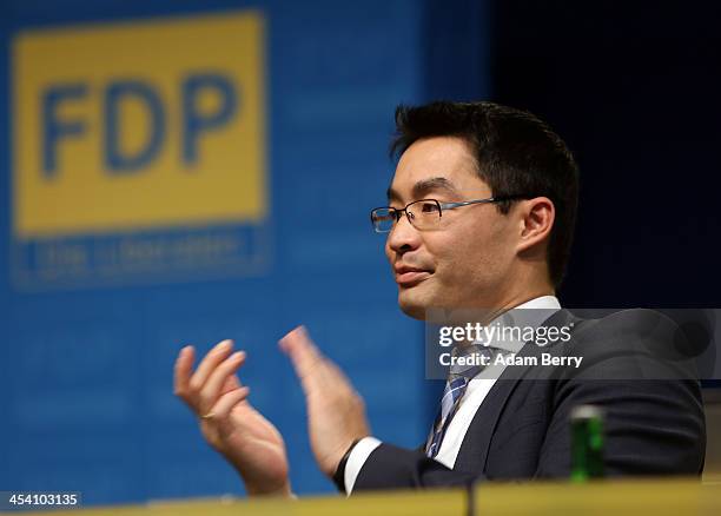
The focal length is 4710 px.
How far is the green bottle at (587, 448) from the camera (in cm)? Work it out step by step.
Opposite edges: (587, 405), (587, 480)
True size ≈ 6.6 cm
Size in pixels = 480 - 405 = 75 px
Depth = focal length × true size / size in pixels = 4710 × 6.6 / 75 = 414.5 cm
